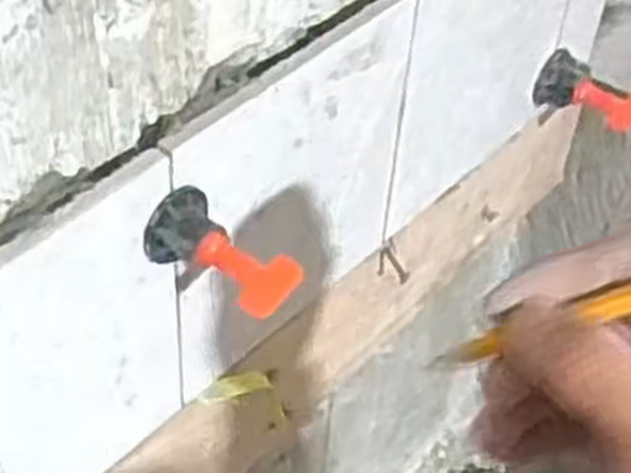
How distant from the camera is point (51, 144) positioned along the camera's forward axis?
1.278ft

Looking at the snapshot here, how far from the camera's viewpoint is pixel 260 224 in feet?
1.572

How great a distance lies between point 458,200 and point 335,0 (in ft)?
0.638

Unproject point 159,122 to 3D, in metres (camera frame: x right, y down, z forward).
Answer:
(-0.060, -0.043, 0.426)

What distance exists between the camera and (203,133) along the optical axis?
1.372 feet

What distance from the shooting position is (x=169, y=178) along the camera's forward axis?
409 millimetres

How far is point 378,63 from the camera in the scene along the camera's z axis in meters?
0.494

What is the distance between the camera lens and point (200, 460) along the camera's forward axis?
0.541 metres

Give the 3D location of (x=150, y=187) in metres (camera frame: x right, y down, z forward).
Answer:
(-0.060, -0.018, 0.403)

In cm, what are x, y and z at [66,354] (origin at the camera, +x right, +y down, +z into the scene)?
(-9.5, 4.5, 41.3)

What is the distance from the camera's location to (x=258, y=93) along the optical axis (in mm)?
434

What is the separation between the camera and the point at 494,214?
70.9 cm

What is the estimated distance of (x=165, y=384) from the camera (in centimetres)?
48.4

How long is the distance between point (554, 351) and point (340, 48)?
0.202 metres
